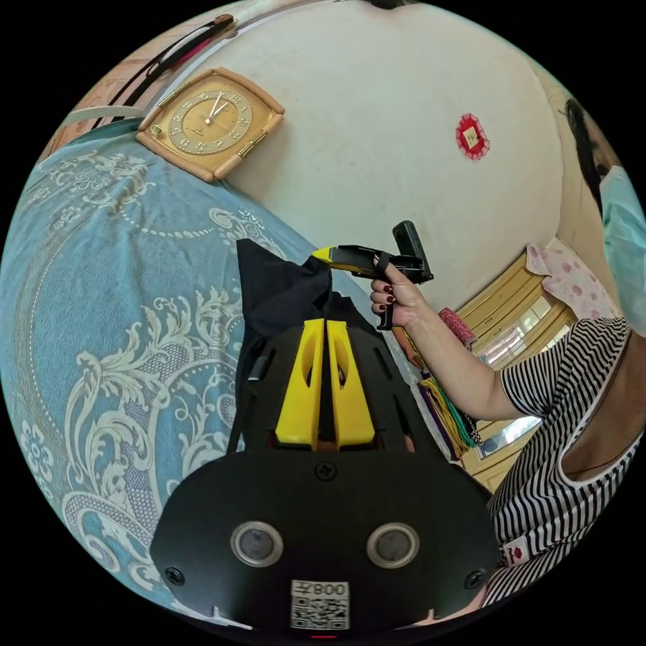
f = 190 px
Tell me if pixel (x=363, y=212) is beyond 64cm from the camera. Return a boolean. true
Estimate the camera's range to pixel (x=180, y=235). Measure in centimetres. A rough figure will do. approximately 29cm
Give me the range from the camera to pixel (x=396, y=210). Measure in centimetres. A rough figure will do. approximately 103cm
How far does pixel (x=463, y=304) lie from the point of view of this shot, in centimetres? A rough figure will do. approximately 218cm
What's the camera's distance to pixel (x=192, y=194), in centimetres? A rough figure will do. approximately 40cm
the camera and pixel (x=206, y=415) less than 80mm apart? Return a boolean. false
